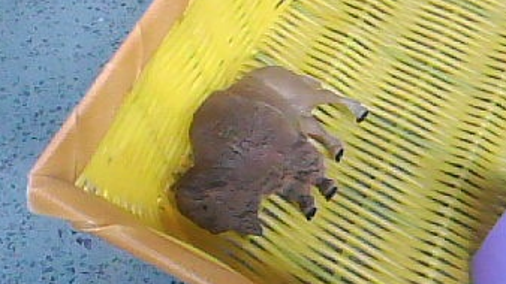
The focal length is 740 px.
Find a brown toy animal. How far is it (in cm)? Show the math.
Location: (252, 129)
Opposite edges: (190, 125), (335, 185)
Size in the image = sqrt((335 - 190)^2 + (185 - 125)^2) = 157 px
True size: about 6.2 cm
Distance from the camera = focal length * true size / size in the image = 740 * 6.2 / 157 = 29.2 cm
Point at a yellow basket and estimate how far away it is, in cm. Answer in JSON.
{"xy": [448, 27], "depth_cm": 36.3}
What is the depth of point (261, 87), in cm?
30.0
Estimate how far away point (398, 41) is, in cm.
35.7
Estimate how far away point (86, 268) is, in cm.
29.7
